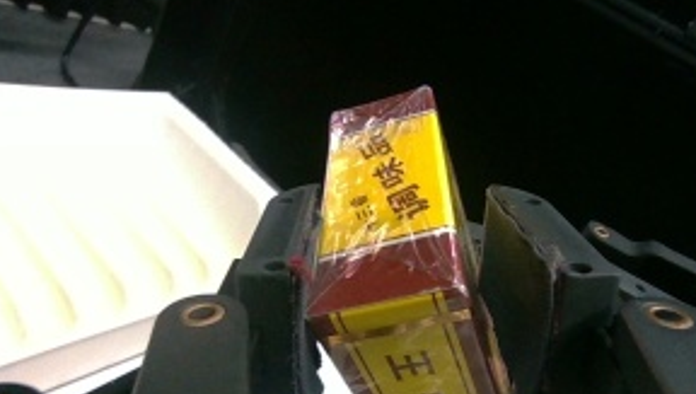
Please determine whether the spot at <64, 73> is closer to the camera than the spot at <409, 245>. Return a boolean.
False
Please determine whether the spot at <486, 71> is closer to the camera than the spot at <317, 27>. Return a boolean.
True
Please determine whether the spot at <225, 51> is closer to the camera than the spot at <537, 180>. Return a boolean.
False
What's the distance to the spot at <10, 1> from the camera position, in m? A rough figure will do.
Looks like 2.1 m.
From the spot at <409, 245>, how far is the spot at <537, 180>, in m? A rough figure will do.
The distance is about 1.1 m.
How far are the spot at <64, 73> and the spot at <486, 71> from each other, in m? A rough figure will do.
1.5 m or so.
